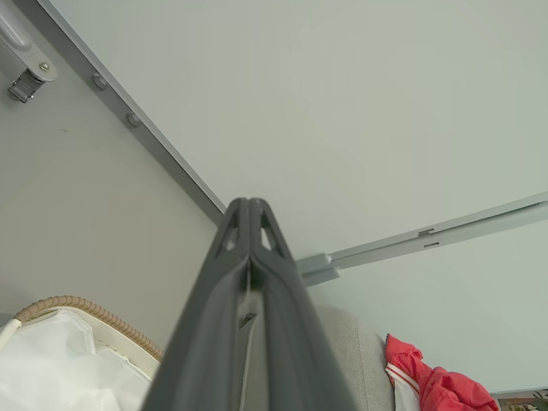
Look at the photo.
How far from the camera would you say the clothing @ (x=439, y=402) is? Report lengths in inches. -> About 20.8 inches.
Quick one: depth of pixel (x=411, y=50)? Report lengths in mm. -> That's 602 millimetres.
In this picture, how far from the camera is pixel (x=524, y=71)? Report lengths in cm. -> About 60.6 centimetres.
